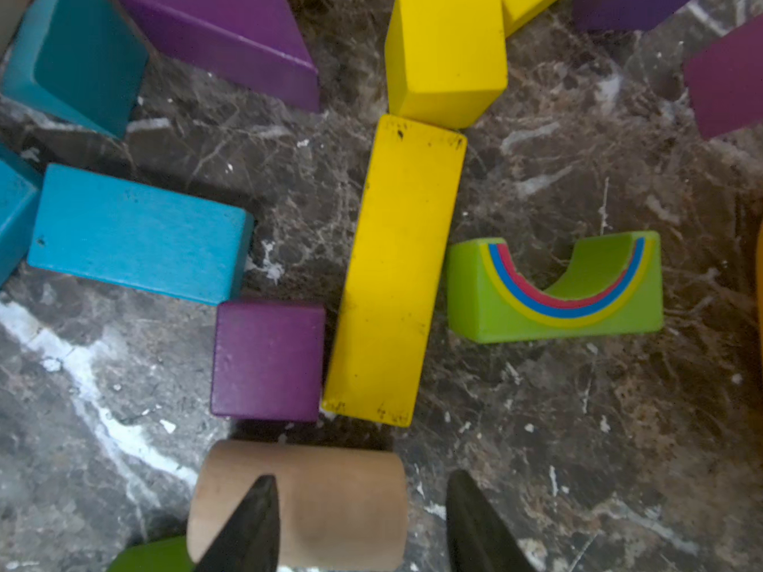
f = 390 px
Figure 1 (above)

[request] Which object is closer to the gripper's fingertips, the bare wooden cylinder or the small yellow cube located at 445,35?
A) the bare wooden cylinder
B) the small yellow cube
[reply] A) the bare wooden cylinder
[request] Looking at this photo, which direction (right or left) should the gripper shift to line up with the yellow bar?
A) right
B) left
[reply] A) right
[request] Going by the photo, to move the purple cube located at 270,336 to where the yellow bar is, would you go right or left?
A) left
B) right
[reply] B) right
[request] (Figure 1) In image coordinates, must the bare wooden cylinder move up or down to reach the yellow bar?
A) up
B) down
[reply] A) up
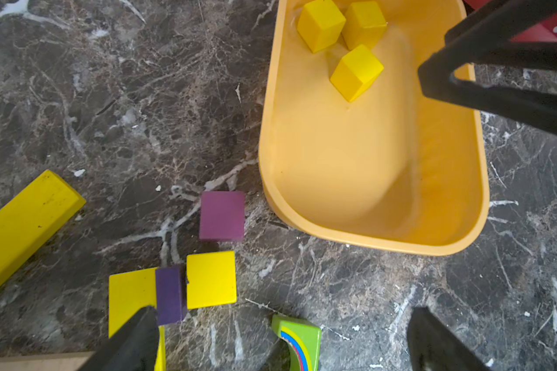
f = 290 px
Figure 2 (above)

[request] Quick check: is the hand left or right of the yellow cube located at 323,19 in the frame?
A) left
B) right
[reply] A) left
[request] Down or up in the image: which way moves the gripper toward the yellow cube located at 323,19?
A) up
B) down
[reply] A) up
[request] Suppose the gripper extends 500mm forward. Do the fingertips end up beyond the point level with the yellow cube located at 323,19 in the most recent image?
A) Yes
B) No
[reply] A) Yes
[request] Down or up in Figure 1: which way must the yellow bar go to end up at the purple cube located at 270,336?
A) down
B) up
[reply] A) down
